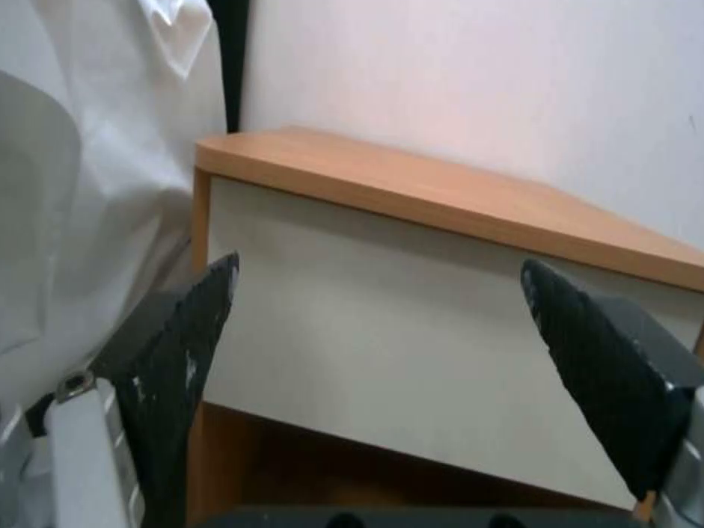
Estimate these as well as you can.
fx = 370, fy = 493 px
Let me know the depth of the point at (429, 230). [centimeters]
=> 23.8 cm
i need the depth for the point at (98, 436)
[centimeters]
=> 6.3 cm
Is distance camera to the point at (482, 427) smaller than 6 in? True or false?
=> false
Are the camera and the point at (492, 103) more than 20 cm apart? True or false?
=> true
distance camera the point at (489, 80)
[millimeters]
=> 537 mm
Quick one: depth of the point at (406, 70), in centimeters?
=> 54.7 cm
